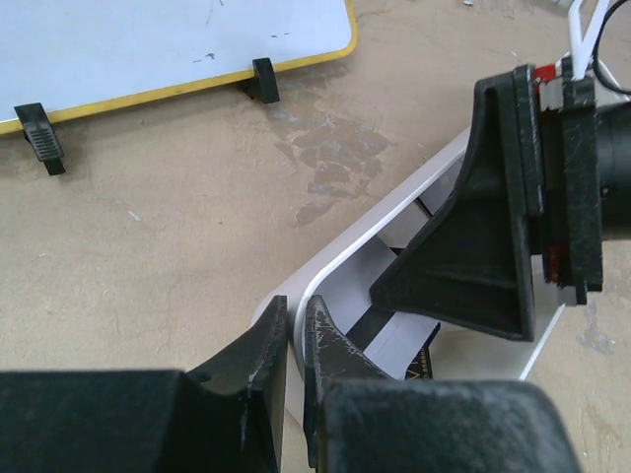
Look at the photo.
Prompt: how much behind the point at <480, 282> is the point at <122, 212>
Use inches. Tell me briefly.
Response: Estimated 3.2 inches.

Prompt: how far away is the point at <517, 119> from the camera in this shot
Use inches. Tell me briefly.
Response: 5.0 inches or so.

Prompt: The point at <236, 83> farther than the point at <212, 226> by? Use inches. Tell me briefly.
Response: The point at <236, 83> is 2.1 inches farther back.

Prompt: Give me the depth of the point at <63, 287>. Use inches. Tell me briefly.
Response: That's 8.5 inches.

Prompt: How far does the camera sit from the point at <481, 281>? Use inches. Tell me briefly.
Response: Close to 6.3 inches.

Prompt: how far away is the point at <63, 287> from the point at <236, 83>
Use inches. Tell me briefly.
Response: It's about 7.6 inches.

